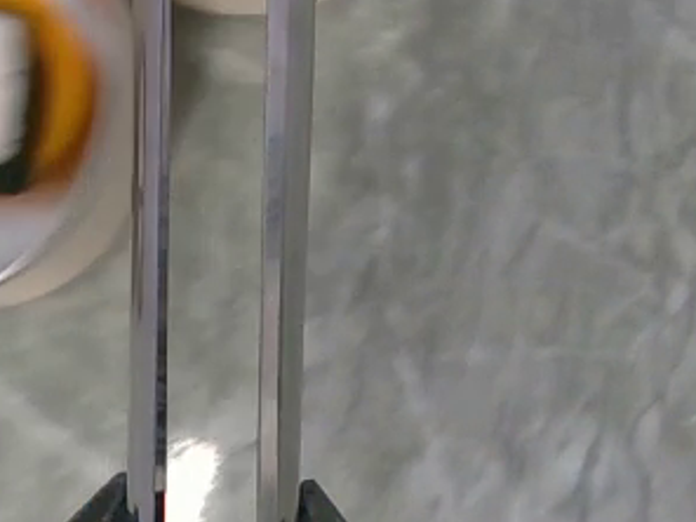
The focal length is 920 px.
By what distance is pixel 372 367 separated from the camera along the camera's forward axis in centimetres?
27.5

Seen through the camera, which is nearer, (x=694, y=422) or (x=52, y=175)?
(x=52, y=175)

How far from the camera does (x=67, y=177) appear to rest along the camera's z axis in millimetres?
261

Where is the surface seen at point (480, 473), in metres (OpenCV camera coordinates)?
(0.040, 0.064, 0.274)

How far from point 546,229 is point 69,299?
0.143m

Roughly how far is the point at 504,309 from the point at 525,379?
0.022 metres

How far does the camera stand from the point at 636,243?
0.913 ft

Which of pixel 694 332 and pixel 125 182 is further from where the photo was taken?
pixel 694 332

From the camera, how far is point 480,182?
0.278 meters

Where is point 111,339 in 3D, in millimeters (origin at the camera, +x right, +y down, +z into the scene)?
(-71, 24, 273)

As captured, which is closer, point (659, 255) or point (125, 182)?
point (125, 182)

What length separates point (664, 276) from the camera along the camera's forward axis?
0.278 meters

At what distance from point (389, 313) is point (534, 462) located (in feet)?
0.203

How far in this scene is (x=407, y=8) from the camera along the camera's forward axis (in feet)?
0.916

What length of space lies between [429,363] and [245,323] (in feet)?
0.183

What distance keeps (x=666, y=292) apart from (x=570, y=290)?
0.091 feet

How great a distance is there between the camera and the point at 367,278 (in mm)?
276

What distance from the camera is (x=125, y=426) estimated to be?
271mm

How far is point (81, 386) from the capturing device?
272 mm

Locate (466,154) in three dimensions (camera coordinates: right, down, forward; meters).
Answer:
(0.034, -0.030, 0.278)

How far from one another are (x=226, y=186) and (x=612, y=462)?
0.140 metres
